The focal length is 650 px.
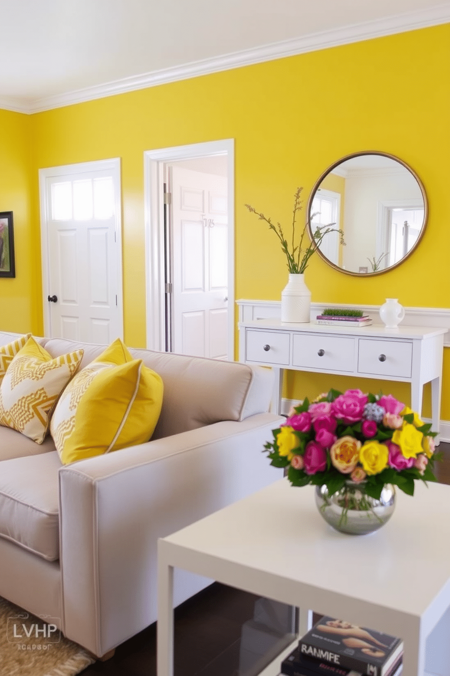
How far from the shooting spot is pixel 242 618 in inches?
71.4

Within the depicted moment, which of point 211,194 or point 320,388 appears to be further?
point 211,194

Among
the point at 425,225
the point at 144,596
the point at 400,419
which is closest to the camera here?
the point at 400,419

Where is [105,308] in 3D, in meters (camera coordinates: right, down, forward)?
(-1.05, -0.26, 5.73)

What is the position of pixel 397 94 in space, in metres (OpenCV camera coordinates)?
(1.06, -1.49, 3.98)

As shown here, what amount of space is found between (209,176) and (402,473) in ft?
15.6

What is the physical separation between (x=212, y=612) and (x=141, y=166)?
404 centimetres

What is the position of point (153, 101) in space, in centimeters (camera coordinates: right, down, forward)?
(-57, -188, 518)

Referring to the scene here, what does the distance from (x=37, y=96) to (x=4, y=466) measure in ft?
15.0

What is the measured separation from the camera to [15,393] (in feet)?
8.63

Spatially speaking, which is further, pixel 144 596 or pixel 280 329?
pixel 280 329

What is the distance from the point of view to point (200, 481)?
199cm

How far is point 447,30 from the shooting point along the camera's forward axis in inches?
149

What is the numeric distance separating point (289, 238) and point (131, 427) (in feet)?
8.96

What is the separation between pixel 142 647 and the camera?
1878 millimetres

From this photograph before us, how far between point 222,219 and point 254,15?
2.23m

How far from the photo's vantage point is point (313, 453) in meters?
1.39

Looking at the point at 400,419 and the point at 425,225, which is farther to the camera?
the point at 425,225

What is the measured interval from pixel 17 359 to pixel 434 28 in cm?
303

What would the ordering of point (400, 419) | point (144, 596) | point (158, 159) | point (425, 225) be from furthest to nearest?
point (158, 159) > point (425, 225) > point (144, 596) > point (400, 419)

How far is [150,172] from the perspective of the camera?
5.25 meters

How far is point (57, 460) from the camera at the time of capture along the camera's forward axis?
2.30m

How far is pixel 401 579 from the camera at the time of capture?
49.5 inches
